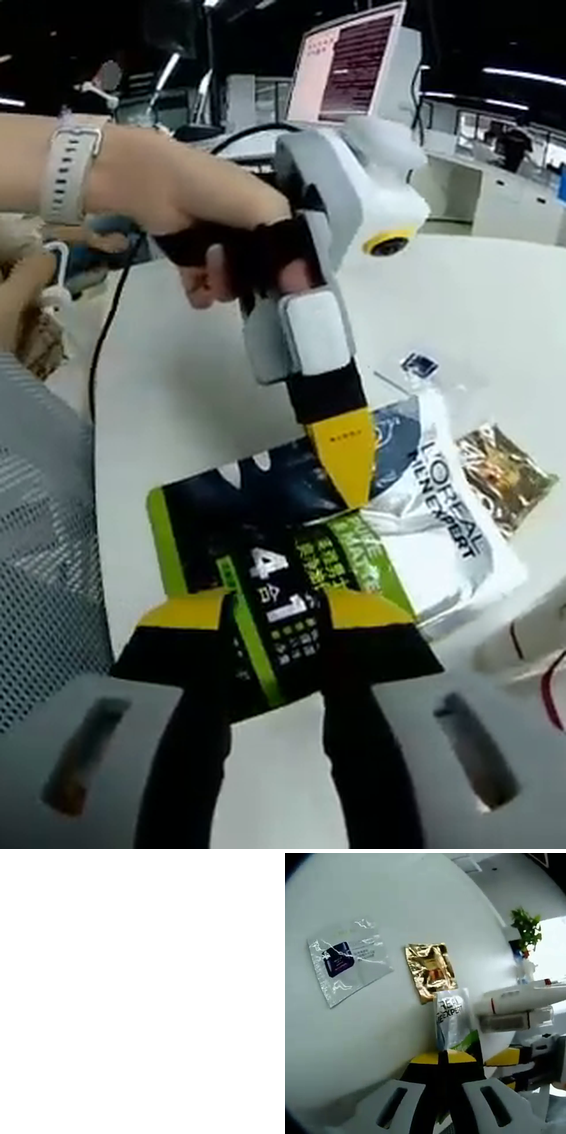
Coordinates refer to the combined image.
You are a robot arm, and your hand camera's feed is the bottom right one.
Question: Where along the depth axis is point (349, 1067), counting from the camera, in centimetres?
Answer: 6.5

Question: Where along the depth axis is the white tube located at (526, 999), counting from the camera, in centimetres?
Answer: 11.8

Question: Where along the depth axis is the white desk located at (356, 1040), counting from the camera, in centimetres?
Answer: 7.5

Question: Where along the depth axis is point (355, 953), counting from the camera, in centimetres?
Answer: 8.5

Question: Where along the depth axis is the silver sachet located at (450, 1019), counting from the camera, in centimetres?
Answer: 13.1

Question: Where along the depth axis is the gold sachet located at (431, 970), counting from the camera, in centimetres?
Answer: 13.5

